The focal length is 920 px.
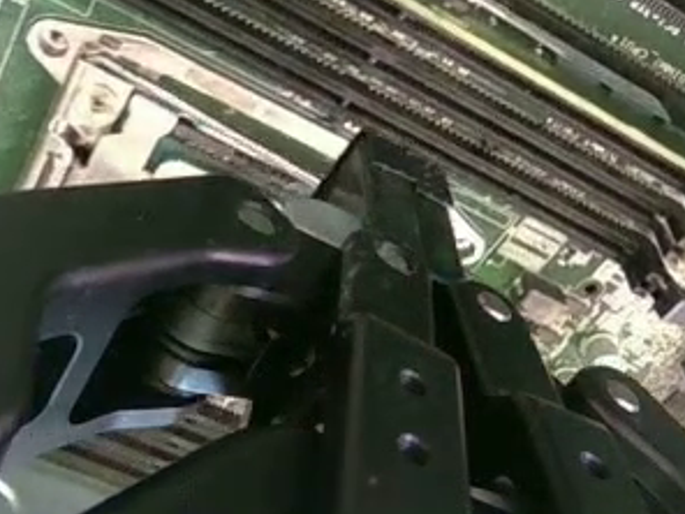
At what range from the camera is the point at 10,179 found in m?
0.19

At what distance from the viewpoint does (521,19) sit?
16.8cm

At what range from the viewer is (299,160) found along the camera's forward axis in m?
0.19

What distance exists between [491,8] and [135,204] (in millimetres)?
92

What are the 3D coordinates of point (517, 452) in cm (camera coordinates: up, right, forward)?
(-2.1, 1.9, 10.0)

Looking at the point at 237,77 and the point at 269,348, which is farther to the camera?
the point at 237,77

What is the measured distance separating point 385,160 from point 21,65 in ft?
0.25

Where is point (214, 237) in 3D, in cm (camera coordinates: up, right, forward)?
(0.2, -1.5, 10.6)

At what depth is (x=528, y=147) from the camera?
0.18 meters

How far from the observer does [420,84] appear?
178 millimetres

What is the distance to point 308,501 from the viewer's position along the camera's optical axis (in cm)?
8.3

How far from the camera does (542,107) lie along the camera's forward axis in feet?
0.59

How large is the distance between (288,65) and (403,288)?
72 millimetres

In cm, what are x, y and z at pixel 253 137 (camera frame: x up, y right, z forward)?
(2.4, -1.8, 18.4)

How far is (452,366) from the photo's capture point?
0.336 ft

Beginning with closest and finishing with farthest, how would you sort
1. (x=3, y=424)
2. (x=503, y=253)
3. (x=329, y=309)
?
(x=3, y=424), (x=329, y=309), (x=503, y=253)

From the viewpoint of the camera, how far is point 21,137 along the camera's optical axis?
188mm

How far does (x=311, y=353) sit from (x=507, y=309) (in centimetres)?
3.2

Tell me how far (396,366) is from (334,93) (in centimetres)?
9.3

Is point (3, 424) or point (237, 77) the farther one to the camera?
point (237, 77)

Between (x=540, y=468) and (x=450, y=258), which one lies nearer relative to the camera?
(x=540, y=468)

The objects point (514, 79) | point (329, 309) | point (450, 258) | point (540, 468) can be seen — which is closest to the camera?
point (540, 468)

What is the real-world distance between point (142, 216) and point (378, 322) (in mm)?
29
